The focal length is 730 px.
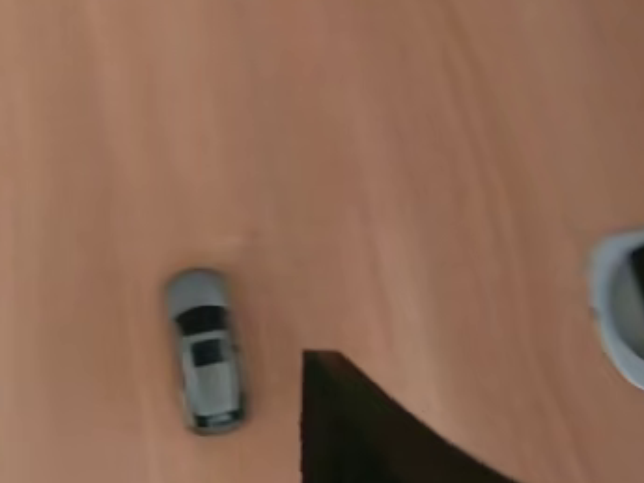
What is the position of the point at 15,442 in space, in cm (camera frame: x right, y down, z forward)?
(-12.9, 8.5, 29.6)

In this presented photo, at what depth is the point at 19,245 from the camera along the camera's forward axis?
12.22 inches

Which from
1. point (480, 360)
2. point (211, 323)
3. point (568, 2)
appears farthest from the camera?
point (568, 2)

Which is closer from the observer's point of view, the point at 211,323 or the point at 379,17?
the point at 211,323

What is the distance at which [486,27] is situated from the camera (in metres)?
0.351

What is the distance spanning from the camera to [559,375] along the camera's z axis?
326 mm

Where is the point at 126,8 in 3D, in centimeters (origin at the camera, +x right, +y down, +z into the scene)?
(-9.5, -11.3, 33.5)

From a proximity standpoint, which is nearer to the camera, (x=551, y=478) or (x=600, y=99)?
(x=551, y=478)

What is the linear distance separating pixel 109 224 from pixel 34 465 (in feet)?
0.348

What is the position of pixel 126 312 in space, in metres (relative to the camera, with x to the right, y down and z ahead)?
(-0.086, 0.031, 0.311)

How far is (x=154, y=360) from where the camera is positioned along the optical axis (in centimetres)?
30.9

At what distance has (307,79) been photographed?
33.8 centimetres

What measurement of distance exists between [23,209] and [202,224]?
8.2cm

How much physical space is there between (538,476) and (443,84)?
174mm

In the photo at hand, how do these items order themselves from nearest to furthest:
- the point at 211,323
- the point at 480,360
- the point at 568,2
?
the point at 211,323 → the point at 480,360 → the point at 568,2

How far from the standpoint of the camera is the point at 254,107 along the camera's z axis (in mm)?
333

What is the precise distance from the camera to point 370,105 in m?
0.339

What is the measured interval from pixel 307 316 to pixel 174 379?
0.063m

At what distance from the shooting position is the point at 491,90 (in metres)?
0.346

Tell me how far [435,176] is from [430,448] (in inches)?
10.04

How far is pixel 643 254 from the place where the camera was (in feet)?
1.107

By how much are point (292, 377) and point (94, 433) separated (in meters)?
0.087

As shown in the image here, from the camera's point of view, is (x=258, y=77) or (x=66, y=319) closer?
(x=66, y=319)
